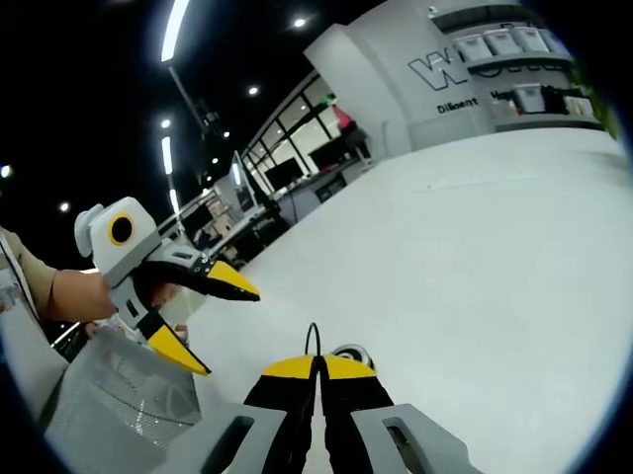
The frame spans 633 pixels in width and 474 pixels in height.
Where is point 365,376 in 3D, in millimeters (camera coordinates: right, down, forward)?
(20, 55, 78)

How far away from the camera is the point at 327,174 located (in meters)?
2.13

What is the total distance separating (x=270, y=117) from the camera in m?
3.31

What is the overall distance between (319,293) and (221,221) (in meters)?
4.23

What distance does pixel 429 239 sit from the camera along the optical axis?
0.27 metres

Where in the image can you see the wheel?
(348, 352)

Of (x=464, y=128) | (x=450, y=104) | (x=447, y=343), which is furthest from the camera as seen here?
(x=450, y=104)

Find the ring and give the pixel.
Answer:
[314,341]

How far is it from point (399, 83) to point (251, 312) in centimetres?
240.6

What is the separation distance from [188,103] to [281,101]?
3.44 m

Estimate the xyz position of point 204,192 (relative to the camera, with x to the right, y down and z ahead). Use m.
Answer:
(-2.610, -1.347, 4.116)

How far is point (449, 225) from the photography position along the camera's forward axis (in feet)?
0.86

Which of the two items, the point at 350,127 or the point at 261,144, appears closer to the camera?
the point at 350,127

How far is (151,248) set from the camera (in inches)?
6.14

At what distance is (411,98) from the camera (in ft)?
5.21

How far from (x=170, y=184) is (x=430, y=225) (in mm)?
4441

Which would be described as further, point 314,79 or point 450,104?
point 314,79

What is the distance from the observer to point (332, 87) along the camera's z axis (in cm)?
188.4

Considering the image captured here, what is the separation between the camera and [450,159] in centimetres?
52.6
